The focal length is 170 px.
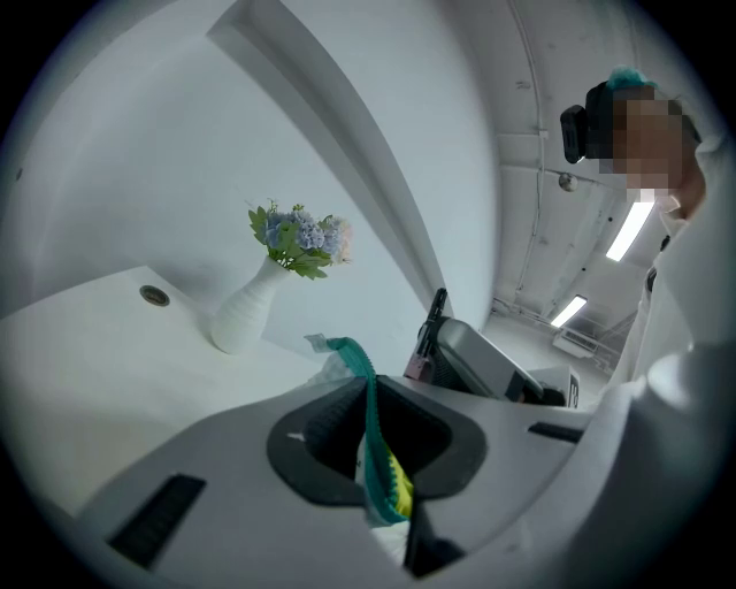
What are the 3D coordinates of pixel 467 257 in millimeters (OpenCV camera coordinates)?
(826, -314, 1336)

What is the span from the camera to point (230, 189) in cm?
35.7

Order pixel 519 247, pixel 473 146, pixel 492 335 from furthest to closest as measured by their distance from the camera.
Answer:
1. pixel 492 335
2. pixel 519 247
3. pixel 473 146

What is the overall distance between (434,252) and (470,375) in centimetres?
91.2

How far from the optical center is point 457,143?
713mm

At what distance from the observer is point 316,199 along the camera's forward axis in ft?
1.765

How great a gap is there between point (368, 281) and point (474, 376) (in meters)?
0.782

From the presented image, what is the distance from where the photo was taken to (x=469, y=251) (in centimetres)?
132.8

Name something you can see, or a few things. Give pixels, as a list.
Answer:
- pouch [370, 384]

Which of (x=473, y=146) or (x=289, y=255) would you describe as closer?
(x=289, y=255)

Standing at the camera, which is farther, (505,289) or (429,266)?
(505,289)

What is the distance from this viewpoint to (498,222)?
72.82 inches

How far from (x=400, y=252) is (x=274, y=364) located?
818 mm

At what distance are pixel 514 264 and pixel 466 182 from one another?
262.1 centimetres

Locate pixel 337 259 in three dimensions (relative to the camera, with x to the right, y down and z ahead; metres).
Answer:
(-0.058, -0.063, 0.308)

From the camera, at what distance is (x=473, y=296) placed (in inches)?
77.67

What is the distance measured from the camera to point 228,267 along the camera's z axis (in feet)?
1.418

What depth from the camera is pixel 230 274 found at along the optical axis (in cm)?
44.4
